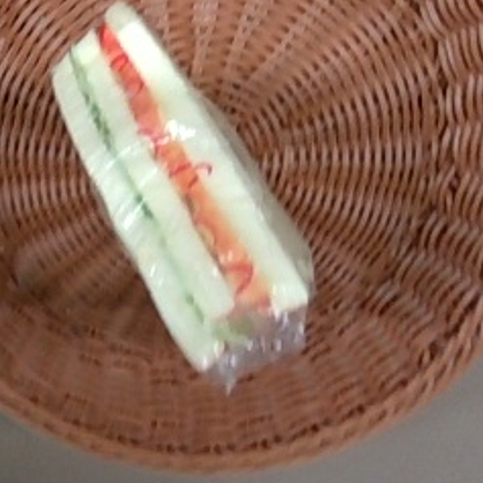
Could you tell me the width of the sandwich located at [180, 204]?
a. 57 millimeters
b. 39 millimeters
a.
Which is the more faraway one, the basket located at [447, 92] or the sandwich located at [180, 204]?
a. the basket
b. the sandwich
a.
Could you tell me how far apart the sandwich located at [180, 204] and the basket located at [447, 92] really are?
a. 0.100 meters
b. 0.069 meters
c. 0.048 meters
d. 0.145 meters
d.
